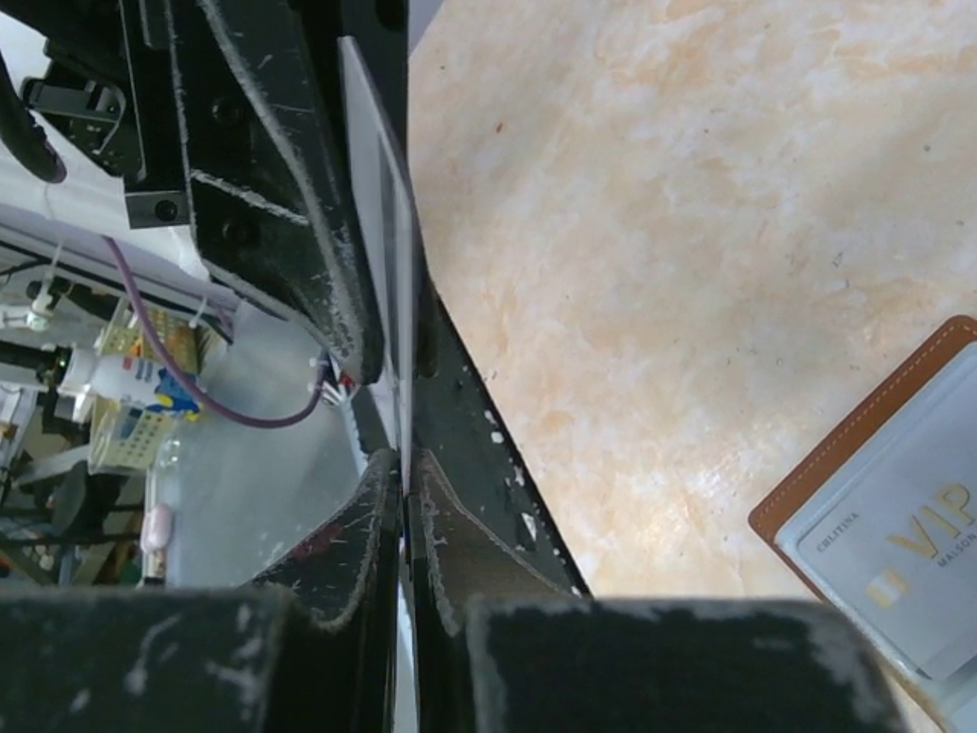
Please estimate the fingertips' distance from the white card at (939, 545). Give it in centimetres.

17 centimetres

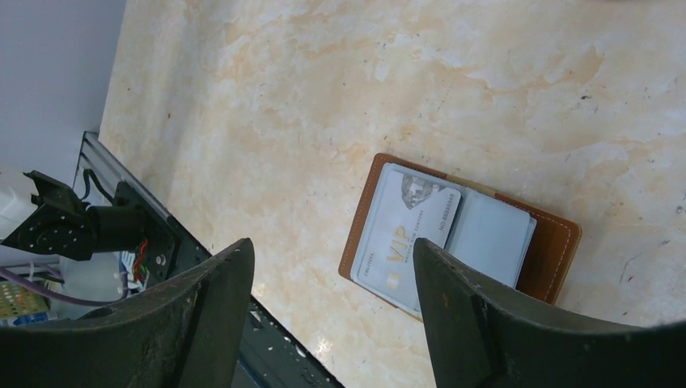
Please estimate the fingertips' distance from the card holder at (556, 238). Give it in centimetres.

13 centimetres

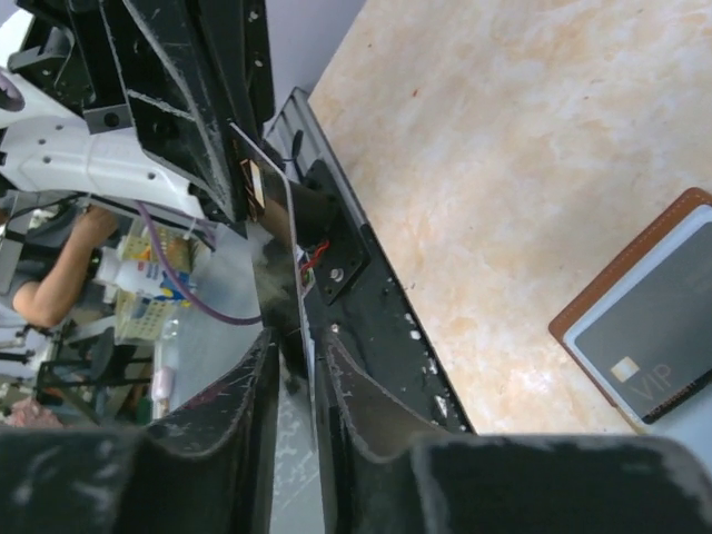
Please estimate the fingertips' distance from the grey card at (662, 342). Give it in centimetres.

19 centimetres

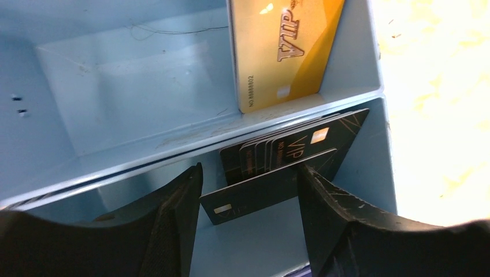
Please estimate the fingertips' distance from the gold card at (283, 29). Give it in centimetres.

8 centimetres

